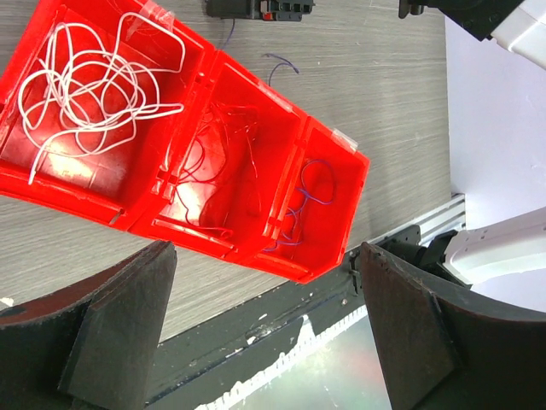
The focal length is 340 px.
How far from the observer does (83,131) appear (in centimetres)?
29.8

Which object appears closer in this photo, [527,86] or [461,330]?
[461,330]

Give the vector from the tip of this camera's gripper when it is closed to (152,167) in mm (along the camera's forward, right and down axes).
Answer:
(128, -98, -51)

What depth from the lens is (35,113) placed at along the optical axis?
0.275m

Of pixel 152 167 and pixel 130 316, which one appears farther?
pixel 152 167

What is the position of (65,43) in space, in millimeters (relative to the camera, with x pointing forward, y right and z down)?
(281, -177, -139)

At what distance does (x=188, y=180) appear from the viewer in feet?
1.203

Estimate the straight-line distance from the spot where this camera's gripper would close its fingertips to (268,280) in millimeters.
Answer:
311

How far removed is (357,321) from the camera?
57.2 centimetres

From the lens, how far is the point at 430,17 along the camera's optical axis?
0.632 m

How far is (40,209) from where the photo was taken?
0.289 metres

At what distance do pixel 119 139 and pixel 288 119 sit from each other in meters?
0.171

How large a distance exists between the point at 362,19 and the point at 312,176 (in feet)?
0.869

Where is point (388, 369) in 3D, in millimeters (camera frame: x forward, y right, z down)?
(111, 38, 54)

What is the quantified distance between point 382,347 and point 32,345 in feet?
0.337

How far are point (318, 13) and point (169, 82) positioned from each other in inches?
10.11

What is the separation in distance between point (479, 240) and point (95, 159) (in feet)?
1.534

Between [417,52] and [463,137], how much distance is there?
236 mm

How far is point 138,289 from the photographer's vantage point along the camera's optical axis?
0.347 ft

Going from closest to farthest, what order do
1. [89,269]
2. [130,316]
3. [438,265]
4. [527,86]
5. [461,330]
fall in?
1. [461,330]
2. [130,316]
3. [89,269]
4. [438,265]
5. [527,86]

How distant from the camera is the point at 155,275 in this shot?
12.2 centimetres

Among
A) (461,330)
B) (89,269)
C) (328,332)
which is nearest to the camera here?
(461,330)

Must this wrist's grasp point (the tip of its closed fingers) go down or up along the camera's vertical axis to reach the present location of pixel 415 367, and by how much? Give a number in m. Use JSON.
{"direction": "down", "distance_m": 0.026}

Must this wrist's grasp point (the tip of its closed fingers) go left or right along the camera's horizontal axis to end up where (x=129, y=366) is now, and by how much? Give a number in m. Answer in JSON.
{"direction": "left", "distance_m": 0.040}

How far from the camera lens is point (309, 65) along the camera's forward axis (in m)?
0.459

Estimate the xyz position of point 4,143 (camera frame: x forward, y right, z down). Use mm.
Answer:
(267, -217, -51)
